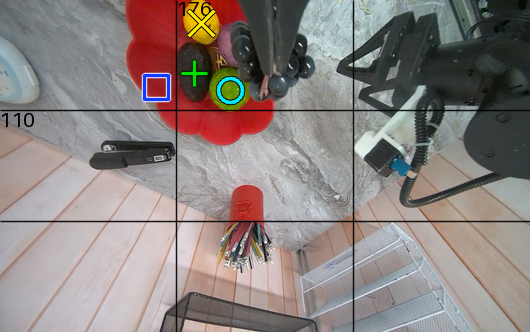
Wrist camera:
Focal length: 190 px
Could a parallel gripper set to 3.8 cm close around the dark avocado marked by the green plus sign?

No.

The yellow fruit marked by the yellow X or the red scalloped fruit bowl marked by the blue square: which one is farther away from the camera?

The red scalloped fruit bowl lies farther out.

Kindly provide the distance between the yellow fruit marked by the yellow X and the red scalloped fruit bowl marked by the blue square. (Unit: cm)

Best guess: 13.5 cm.

